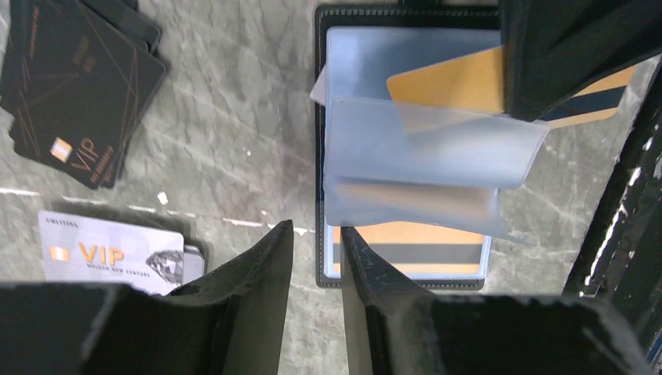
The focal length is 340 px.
From the camera, point [215, 136] is more distant than point [264, 246] by eight centimetres.
Between the card holder @ [366, 62] and point [152, 261], the one that lies farther from the camera is point [152, 261].
The depth of point [553, 169] is nineteen centimetres.
The distance from the camera to point [552, 113] is fourteen centimetres.
Point [161, 170] lies at roughly twenty centimetres from the camera.
Seen from the camera, point [340, 39] lies at a depth of sixteen centimetres.
